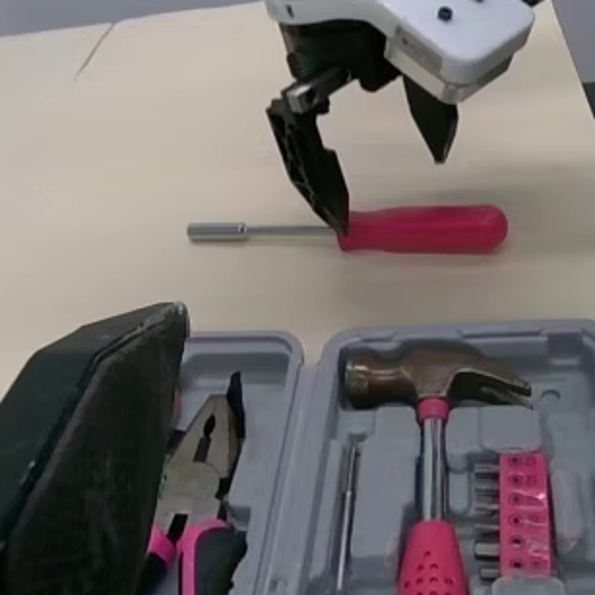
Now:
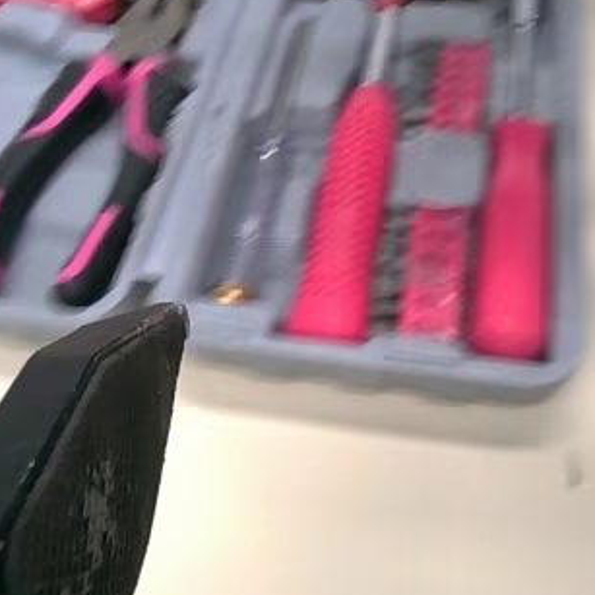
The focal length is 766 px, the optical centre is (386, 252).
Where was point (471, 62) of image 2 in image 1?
[530, 477]
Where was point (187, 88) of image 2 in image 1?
[240, 548]
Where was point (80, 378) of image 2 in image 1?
on the gripper
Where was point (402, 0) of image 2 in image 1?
[446, 408]
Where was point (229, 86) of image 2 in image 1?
[284, 547]
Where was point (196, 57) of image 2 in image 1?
[246, 507]
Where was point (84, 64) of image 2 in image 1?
hidden
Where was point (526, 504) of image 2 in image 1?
out of view
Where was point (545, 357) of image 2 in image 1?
out of view
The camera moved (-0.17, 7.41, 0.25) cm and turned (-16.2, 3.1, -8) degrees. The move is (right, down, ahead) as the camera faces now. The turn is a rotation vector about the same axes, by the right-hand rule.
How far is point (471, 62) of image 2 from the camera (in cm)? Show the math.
In image 1: (530, 477)
Lens distortion: small
With the camera's turn undone = (530, 477) rotated by (16.2, -3.1, 8) degrees = (466, 268)
Disparity in y = 268 - 62 = 206 px
Pixels from centre = 268 - 252 = 16 px
Depth = (focal length · move down - pixels from centre · move ahead) / disparity = (766 · 7.41 - 16 · 0.25) / 206 = (5676.06 - 4) / 206 = 5672.06 / 206 = 27.5 cm
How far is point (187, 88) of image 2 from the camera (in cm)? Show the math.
In image 1: (240, 548)
Lens distortion: small
With the camera's turn undone = (240, 548) rotated by (16.2, -3.1, 8) degrees = (183, 296)
Disparity in y = 296 - 88 = 208 px
Pixels from centre = 296 - 252 = 44 px
Depth = (focal length · move down - pixels from centre · move ahead) / disparity = (766 · 7.41 - 44 · 0.25) / 208 = (5676.06 - 11) / 208 = 5665.06 / 208 = 27.2 cm
